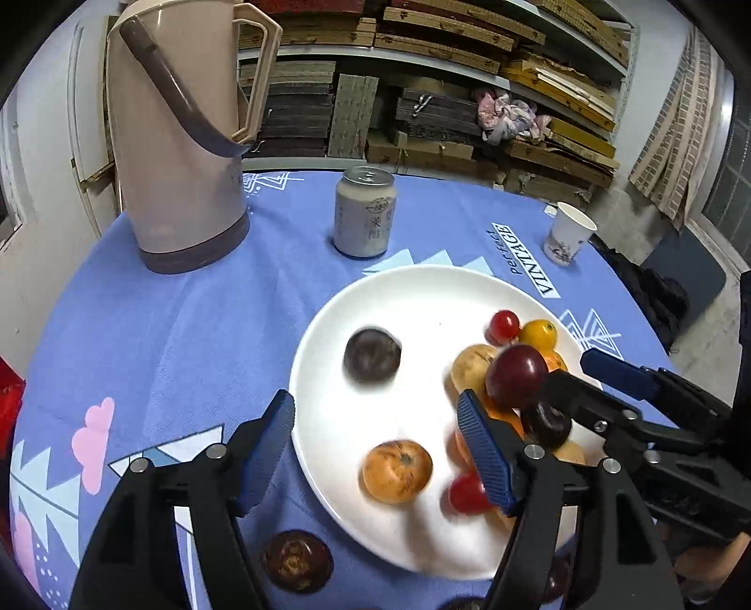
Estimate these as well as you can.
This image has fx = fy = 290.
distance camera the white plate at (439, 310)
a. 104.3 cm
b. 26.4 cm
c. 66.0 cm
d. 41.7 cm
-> b
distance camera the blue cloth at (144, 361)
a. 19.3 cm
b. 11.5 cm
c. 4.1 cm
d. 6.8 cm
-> a
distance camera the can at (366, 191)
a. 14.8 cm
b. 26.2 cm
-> b
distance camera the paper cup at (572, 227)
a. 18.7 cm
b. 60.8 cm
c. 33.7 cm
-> c
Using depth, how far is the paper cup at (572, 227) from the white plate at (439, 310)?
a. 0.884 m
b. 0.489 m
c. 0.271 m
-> c
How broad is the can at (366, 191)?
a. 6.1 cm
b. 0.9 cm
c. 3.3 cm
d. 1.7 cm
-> a
